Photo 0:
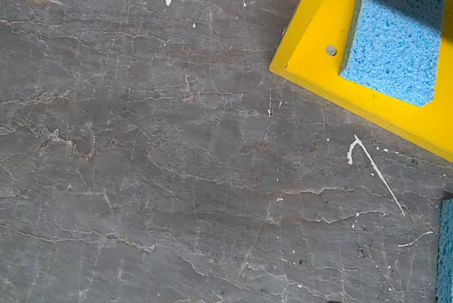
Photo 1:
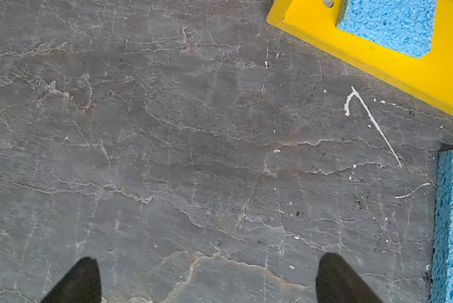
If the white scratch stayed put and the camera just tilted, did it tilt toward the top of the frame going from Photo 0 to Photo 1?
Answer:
no
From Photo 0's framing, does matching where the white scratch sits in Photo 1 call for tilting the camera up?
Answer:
no
